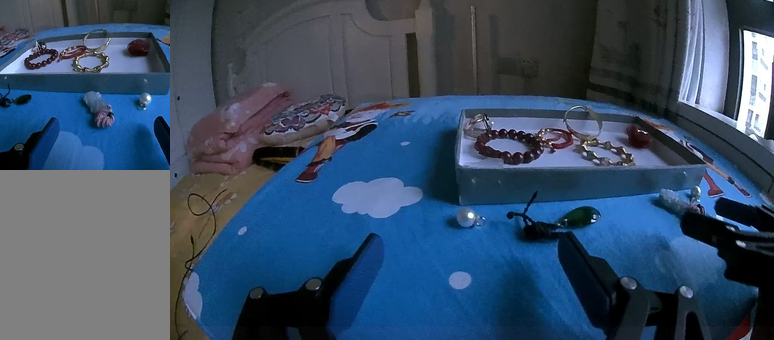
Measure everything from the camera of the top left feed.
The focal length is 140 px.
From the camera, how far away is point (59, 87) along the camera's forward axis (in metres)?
0.187

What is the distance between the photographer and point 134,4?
796mm

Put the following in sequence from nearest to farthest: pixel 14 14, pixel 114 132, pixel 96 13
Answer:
pixel 114 132 < pixel 96 13 < pixel 14 14

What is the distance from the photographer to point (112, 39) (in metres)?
0.292

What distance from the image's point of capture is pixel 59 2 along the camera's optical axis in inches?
35.91

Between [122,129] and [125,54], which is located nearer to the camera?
[122,129]

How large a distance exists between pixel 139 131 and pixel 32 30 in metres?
1.253

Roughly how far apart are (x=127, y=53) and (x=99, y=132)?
0.177 meters

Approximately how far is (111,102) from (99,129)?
0.136 ft

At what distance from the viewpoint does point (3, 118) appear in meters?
0.167

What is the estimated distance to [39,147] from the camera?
8.0cm

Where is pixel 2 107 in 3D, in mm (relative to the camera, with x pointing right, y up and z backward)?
(-133, -35, -187)

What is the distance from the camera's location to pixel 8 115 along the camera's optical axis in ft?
0.559

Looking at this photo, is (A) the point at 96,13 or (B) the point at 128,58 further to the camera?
(A) the point at 96,13

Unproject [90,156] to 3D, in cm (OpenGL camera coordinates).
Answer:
(0.3, -6.3, -11.0)

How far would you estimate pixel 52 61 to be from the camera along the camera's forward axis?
0.277 meters

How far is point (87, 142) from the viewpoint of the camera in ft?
0.403

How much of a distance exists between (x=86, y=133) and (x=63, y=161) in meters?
0.037

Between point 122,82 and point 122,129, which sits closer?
point 122,129

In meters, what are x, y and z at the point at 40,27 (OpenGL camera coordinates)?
(-0.406, 0.492, -1.085)

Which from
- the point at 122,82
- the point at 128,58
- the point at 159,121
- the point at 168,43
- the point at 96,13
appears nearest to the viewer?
the point at 159,121

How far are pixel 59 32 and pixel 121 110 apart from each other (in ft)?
1.451

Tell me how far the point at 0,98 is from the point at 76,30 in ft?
1.235
